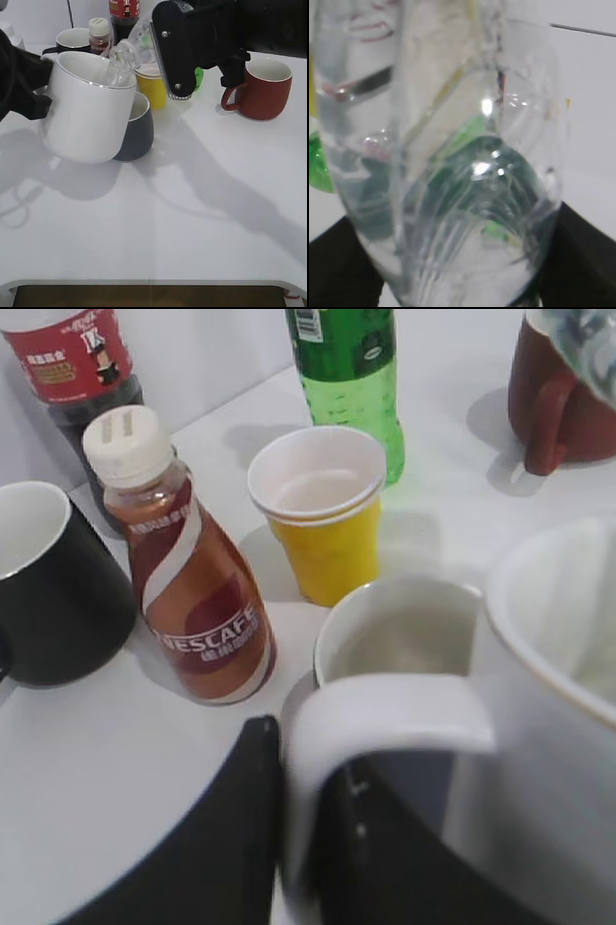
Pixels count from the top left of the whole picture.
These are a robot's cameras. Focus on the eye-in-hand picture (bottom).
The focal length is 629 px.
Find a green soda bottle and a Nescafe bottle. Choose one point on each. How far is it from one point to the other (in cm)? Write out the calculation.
Green soda bottle: at (347, 367), depth ≈ 35.0 cm
Nescafe bottle: at (187, 565), depth ≈ 27.2 cm
Offset across the image ≈ 13.7 cm
Depth offset = 35.0 - 27.2 = 7.8 cm
Total distance = √(offset across the image² + depth offset²) = √(13.7² + 7.8²) = 15.8 cm
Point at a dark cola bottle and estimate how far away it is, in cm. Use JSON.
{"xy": [71, 362], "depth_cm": 34.3}
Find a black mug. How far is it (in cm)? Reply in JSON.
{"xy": [15, 583], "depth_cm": 31.6}
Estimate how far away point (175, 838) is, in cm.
7.9
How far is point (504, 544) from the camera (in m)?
0.376
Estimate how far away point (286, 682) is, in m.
0.341
